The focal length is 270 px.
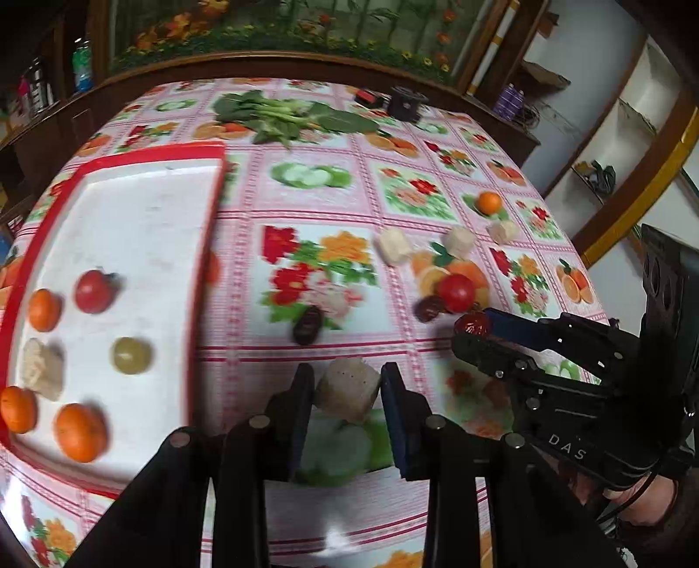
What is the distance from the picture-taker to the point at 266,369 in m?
0.155

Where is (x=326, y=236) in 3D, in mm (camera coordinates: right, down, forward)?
(-16, -54, 219)

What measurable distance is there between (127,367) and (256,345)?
0.279 feet

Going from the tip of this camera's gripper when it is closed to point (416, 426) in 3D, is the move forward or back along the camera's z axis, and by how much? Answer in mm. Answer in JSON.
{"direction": "back", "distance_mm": 53}

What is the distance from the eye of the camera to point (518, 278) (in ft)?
0.867

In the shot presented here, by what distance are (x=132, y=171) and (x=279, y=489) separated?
329 mm

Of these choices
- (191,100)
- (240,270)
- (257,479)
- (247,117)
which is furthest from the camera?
(191,100)

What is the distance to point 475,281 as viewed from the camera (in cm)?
24.0

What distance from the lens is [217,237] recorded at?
7.65 inches

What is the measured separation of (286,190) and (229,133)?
0.502ft

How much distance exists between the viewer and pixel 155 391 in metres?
0.126

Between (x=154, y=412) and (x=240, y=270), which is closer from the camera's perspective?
(x=154, y=412)

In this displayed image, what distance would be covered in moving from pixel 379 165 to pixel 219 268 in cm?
22.8

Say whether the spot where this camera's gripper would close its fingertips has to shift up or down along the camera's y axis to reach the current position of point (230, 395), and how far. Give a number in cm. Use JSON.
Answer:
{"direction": "down", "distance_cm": 2.1}

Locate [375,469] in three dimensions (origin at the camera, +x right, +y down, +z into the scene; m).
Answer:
(0.018, 0.102, 0.139)

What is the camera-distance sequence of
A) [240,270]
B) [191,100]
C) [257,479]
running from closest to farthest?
[257,479]
[240,270]
[191,100]

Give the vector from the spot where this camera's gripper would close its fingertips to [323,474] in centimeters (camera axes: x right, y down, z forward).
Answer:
(-1.3, 6.5, 0.1)

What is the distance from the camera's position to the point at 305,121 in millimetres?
300

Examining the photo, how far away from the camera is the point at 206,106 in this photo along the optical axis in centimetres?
31.2

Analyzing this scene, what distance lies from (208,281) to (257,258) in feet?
0.136

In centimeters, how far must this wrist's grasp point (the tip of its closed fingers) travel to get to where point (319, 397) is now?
2.3

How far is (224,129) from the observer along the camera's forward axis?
0.280 metres

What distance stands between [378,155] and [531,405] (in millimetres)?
328

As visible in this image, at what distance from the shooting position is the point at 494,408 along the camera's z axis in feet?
0.581

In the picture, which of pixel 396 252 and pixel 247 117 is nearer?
pixel 396 252

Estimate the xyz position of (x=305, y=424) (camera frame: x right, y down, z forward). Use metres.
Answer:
(-0.015, 0.045, 0.090)

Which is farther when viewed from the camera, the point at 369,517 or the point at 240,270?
the point at 240,270
